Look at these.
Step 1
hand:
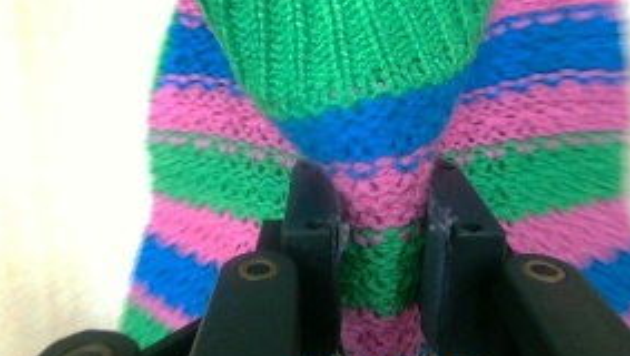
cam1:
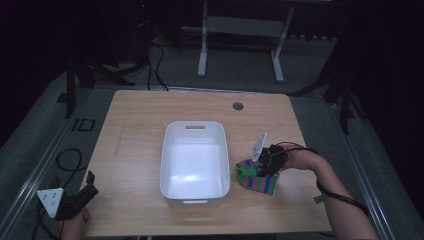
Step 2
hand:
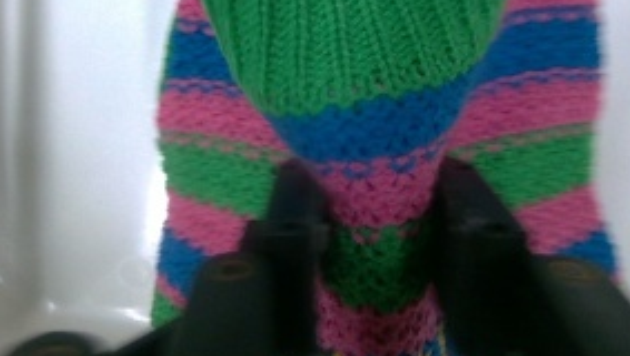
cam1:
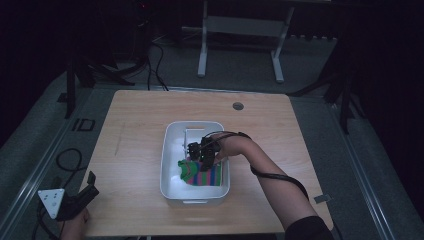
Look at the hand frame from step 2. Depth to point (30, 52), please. about 5.5 inches
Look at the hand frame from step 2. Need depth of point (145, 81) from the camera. about 5.6 inches
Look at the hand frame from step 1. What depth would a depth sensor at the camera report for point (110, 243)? about 5.7 inches
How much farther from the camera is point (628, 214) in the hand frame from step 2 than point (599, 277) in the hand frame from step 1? 1.3 inches
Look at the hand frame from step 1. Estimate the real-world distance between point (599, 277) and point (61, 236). about 5.8 inches
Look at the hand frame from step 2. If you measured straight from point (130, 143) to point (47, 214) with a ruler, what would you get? about 1.4 inches
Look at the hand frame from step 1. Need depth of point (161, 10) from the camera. about 5.3 inches
